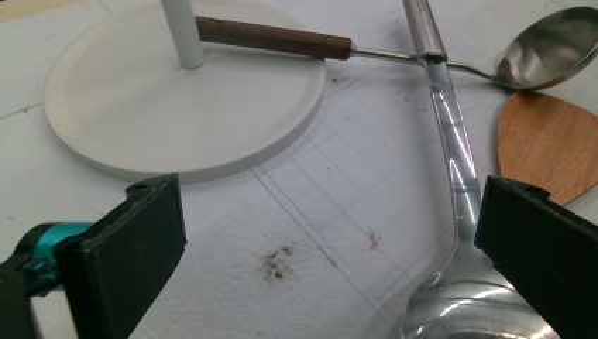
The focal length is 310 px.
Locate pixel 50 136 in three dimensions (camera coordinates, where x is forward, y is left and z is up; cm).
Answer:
(20.8, 17.1, 2.2)

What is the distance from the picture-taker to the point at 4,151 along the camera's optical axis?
200 millimetres

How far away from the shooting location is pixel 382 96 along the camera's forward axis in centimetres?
24.3

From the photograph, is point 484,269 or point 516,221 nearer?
point 516,221

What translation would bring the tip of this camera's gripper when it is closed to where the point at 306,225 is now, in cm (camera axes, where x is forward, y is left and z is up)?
(6.5, 0.5, -2.5)

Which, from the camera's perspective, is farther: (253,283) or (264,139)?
(264,139)

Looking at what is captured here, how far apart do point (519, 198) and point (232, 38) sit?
0.22 metres

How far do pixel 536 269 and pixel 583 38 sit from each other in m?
0.24

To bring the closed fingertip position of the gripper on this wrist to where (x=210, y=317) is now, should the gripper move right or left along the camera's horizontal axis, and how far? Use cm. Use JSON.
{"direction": "left", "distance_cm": 5.3}

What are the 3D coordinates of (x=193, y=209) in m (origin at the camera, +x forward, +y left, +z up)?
(0.181, 0.062, -0.024)

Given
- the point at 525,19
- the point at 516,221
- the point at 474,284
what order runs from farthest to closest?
the point at 525,19, the point at 474,284, the point at 516,221

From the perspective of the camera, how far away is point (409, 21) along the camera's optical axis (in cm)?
25.8

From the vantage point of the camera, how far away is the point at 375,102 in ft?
0.78

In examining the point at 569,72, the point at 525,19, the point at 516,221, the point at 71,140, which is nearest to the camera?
the point at 516,221

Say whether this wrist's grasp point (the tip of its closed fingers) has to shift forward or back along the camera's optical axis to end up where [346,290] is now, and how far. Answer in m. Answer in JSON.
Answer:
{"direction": "forward", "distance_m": 0.045}

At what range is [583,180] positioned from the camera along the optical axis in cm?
19.5

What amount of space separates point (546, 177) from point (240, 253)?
0.20 meters

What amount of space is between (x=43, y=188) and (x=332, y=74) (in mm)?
217

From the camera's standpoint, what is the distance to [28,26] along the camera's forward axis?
0.917 ft

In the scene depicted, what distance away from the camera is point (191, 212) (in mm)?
180

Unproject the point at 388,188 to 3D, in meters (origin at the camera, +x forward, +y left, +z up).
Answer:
(0.195, -0.057, -0.013)

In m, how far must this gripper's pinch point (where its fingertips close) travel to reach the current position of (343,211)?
0.07

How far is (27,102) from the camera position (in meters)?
0.23

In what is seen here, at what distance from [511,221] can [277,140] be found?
0.14 m

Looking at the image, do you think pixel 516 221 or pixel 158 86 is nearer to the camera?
pixel 516 221

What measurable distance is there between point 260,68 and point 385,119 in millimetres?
104

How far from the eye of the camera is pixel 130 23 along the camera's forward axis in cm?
26.6
